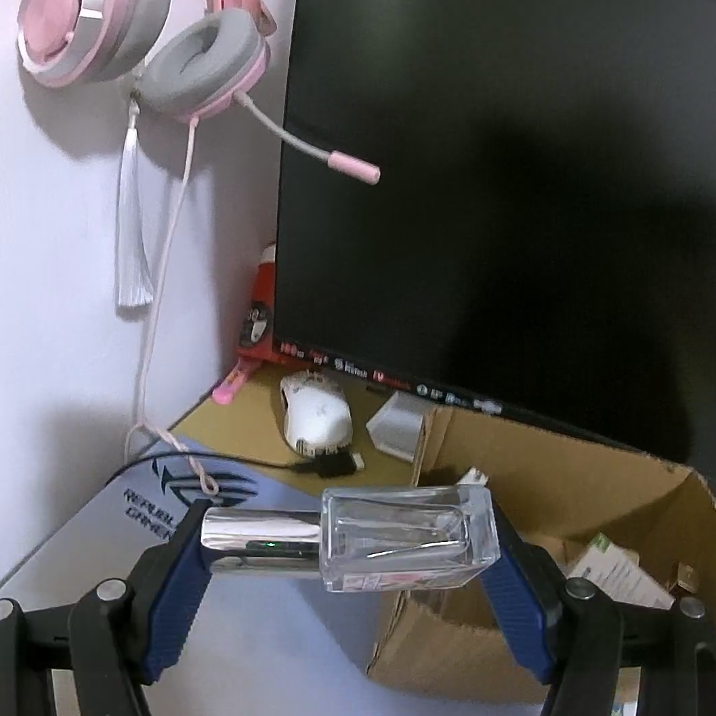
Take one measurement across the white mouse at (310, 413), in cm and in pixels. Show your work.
Physical size: about 5.9 cm
Edge pixels: (284, 416), (349, 411)
Apparent size = sqrt((349 - 284)^2 + (416 - 411)^2) = 65 px
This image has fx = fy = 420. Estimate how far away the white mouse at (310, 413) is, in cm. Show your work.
Depth = focal length * physical size / apparent size = 420 * 5.9 / 65 = 38.1 cm
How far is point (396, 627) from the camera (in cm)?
16.3
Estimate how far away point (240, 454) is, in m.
0.359
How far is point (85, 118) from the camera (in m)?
0.197
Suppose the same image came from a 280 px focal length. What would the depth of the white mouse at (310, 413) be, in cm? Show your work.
Depth = focal length * physical size / apparent size = 280 * 5.9 / 65 = 25.4 cm
